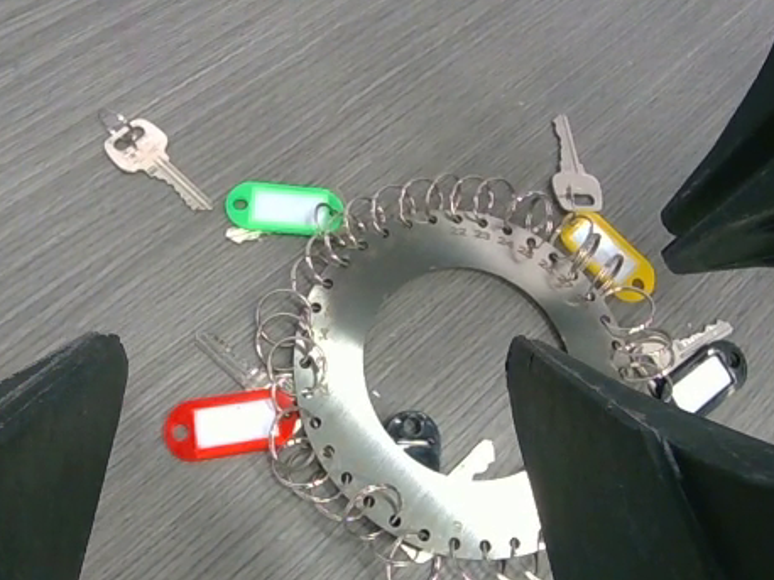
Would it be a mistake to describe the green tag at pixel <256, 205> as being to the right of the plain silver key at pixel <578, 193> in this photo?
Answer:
yes
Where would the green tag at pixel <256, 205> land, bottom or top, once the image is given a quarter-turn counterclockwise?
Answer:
bottom
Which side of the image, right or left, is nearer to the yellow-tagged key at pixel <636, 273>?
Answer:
right
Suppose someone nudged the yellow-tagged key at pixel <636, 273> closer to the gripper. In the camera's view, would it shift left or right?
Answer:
left
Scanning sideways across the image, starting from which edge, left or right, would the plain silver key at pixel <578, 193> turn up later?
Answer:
left
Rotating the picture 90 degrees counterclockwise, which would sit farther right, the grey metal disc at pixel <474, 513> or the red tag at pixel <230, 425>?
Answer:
the grey metal disc
